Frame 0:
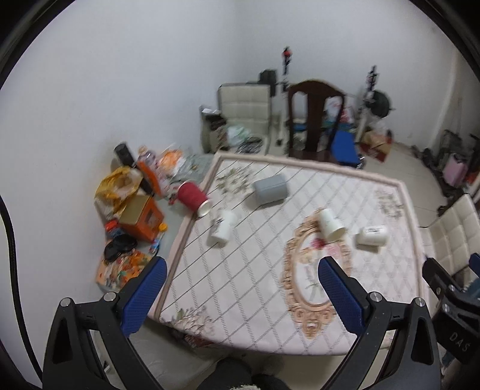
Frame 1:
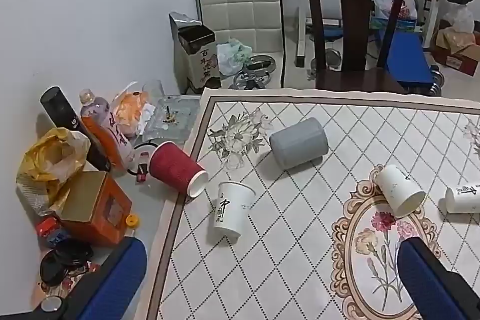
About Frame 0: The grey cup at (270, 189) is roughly 11 cm across.
